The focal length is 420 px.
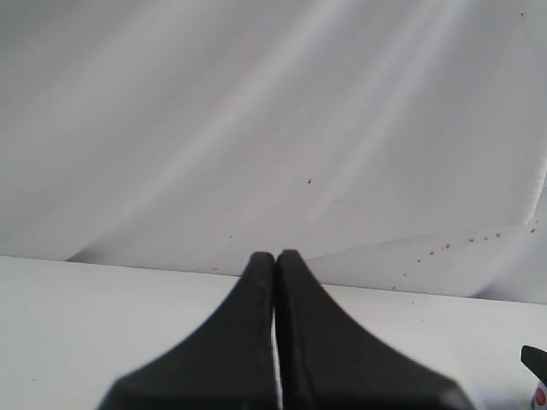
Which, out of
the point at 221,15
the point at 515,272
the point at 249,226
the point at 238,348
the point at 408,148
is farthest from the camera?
the point at 515,272

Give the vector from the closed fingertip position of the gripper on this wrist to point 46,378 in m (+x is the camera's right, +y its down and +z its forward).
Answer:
(-0.257, 0.187, 0.362)

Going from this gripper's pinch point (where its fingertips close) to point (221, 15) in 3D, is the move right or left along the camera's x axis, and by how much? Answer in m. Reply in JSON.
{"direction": "left", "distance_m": 0.069}

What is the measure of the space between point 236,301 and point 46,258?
76.7cm

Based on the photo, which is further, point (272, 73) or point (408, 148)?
point (408, 148)

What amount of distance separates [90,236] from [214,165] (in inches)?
10.02

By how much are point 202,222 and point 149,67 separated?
0.866 feet

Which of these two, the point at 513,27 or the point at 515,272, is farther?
the point at 515,272

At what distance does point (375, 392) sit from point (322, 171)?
2.079ft

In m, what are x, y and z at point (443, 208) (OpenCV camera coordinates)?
(0.290, 0.038, 0.717)

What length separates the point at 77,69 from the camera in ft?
1.97

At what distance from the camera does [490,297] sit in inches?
31.73

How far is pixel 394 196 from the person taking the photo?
2.312 feet

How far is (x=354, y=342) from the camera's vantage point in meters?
0.07

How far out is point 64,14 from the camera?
56.7cm

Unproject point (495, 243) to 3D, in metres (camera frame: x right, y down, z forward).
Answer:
(0.395, 0.102, 0.752)

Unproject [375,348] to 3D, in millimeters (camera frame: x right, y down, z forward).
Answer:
(17, 27, 70)

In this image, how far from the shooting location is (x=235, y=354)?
2.59 inches

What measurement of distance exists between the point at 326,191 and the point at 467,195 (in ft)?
0.78

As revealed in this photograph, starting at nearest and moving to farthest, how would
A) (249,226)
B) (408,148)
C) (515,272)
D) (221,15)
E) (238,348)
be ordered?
1. (238,348)
2. (221,15)
3. (408,148)
4. (249,226)
5. (515,272)

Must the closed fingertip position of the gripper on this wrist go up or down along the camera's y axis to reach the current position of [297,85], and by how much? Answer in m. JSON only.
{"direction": "up", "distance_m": 0.179}

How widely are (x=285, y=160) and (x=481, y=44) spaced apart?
323 mm

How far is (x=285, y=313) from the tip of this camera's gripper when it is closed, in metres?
0.03

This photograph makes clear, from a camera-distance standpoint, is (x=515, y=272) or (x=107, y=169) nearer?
(x=107, y=169)

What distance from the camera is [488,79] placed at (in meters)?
0.62

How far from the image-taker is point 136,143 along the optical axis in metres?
0.65

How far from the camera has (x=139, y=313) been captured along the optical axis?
0.62 meters
